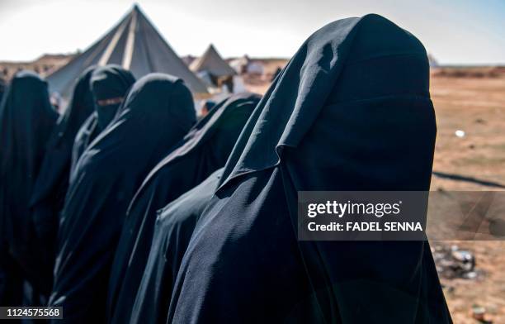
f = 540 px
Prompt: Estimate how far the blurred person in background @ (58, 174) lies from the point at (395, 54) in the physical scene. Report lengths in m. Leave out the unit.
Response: 1.83

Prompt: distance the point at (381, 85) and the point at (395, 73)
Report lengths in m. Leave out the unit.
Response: 0.06

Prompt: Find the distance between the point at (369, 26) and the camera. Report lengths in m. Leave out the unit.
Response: 1.64

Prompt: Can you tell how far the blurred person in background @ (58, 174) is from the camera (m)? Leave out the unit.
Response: 2.71

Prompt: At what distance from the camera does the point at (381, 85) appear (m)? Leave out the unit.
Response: 1.59

